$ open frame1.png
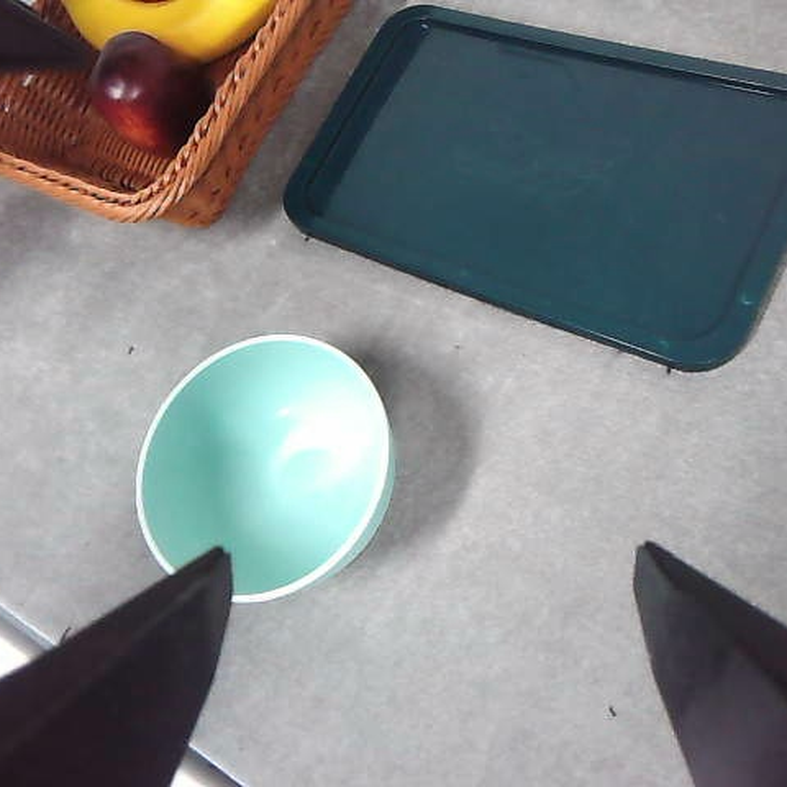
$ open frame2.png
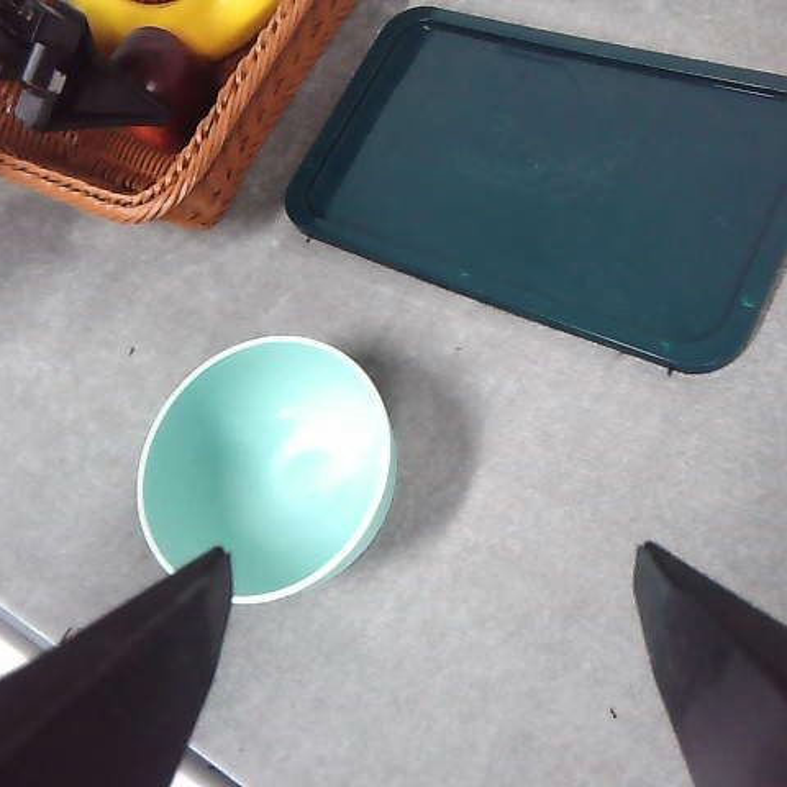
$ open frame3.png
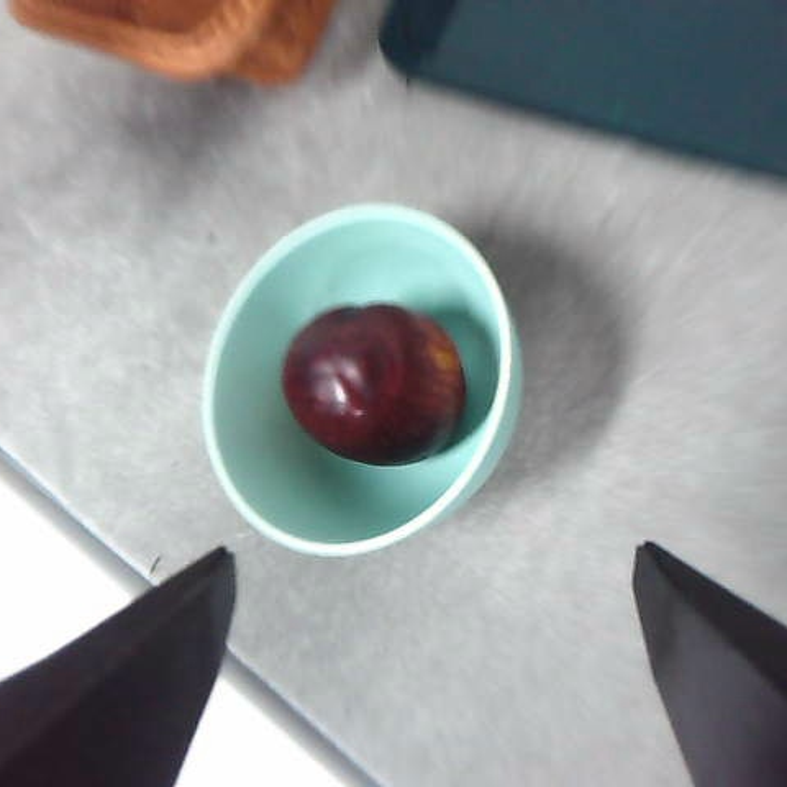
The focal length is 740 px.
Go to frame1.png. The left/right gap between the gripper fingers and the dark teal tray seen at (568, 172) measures 2.8 in right.
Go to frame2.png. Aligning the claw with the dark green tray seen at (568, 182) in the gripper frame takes 2.8 in right and 1.3 in up.
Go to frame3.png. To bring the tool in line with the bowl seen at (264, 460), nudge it left.
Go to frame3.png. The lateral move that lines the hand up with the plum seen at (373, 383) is 0.8 in left.
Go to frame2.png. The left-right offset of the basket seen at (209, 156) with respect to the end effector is 4.6 in left.
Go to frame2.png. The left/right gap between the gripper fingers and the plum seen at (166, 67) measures 6.1 in left.
